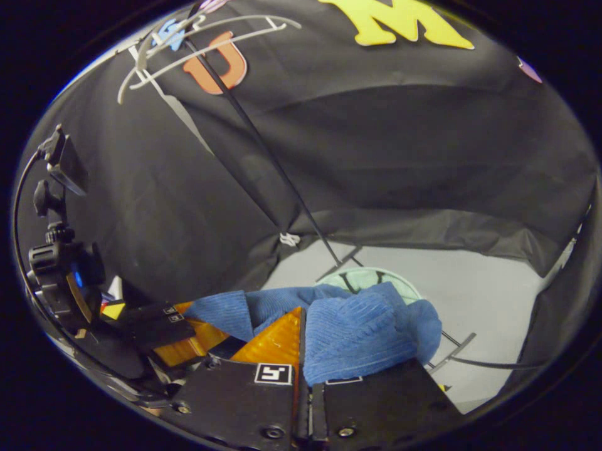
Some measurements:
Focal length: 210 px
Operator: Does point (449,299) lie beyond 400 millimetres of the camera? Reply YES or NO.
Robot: YES
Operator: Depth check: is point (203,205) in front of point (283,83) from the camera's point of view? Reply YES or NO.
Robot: NO
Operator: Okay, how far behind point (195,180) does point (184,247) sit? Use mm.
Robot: Roughly 154 millimetres
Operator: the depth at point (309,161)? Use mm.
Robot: Roughly 672 millimetres
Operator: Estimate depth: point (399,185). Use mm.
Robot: Roughly 665 millimetres
